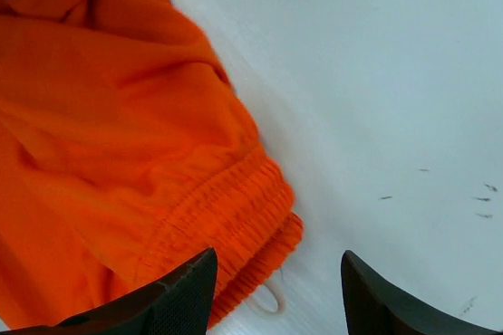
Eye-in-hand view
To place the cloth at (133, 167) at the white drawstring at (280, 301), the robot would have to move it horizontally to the right in the image.
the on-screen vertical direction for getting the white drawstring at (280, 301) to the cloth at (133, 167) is up
